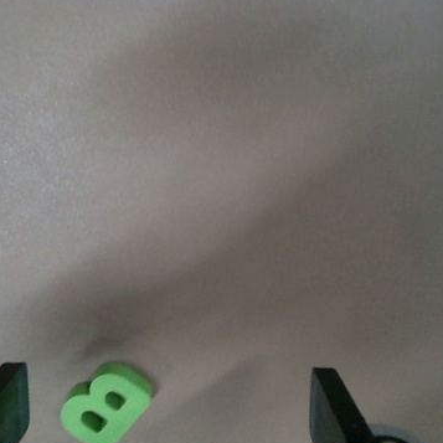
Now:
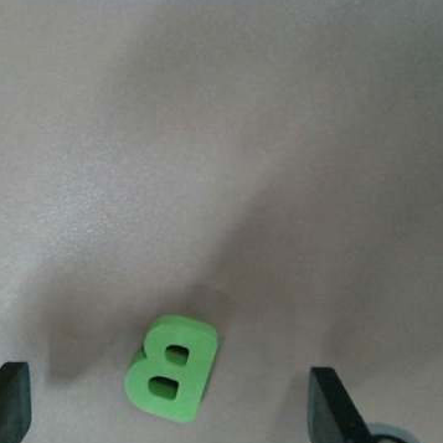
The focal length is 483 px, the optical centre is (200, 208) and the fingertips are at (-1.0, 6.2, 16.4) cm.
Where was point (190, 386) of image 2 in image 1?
[115, 427]
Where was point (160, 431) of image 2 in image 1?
out of view
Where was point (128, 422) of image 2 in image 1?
[53, 438]
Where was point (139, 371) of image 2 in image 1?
[78, 402]
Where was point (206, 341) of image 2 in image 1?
[141, 397]
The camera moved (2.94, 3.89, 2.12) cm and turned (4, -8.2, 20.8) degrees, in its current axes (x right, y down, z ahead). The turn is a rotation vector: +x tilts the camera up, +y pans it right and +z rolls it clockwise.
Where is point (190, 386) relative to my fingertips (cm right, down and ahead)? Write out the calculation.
Same point in image 1: (115, 427)
Lens distortion: small
With the camera's turn undone = (115, 427) rotated by (-4, 8.2, -20.8) degrees = (274, 472)
Disparity in y = 472 - 386 = 86 px
Pixels from centre = 472 - 208 = 264 px
Depth = (focal length × move down - pixels from centre × move ahead) / disparity = (483 × 3.89 - 264 × 2.12) / 86 = (1878.87 - 559.68) / 86 = 1319.19 / 86 = 15.3 cm
Right of the camera = (x - centre x) × depth / focal length = (190 - 200) × 15.3 / 483 = -0.3 cm
Down from the camera = (y - centre y) × depth / focal length = (386 - 208) × 15.3 / 483 = 5.6 cm
Offset = (right, down, depth) - fingertips = (-0.3, 5.6, 15.3) - (-1.0, 6.2, 16.4) = (0.7, -0.6, -1.1) cm
Is that point where the fingertips would close? yes
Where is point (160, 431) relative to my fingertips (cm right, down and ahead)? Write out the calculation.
Same point in image 1: out of view, so can't triangulate
Depth ≈ 16.1 cm
Right of the camera = (x - centre x) × depth / focal length = (160 - 200) × 16.1 / 483 = -1.3 cm
Down from the camera = (y - centre y) × depth / focal length = (431 - 208) × 16.1 / 483 = 7.4 cm
Offset = (right, down, depth) - fingertips = (-1.3, 7.4, 16.1) - (-1.0, 6.2, 16.4) = (-0.3, 1.2, -0.3) cm
Is that point where the fingertips would close? maybe
